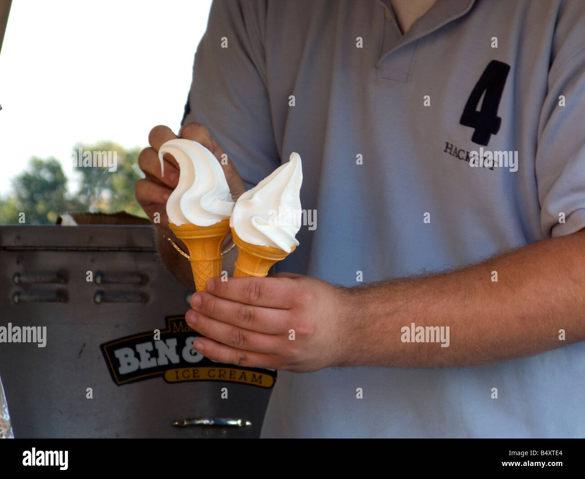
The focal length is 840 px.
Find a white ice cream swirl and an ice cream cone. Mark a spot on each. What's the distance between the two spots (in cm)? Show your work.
White ice cream swirl: pixel (271, 208), depth ≈ 70.0 cm
Ice cream cone: pixel (203, 249), depth ≈ 73.8 cm
Gap across the image ≈ 7.0 cm
Depth gap = 73.8 − 70.0 = 3.8 cm
Straight-line distance = √(gap across the image² + depth gap²) = √(7.0² + 3.8²) = 8.0 cm
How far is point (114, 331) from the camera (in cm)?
109.5
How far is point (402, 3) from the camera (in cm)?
84.4
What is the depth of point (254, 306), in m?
0.657
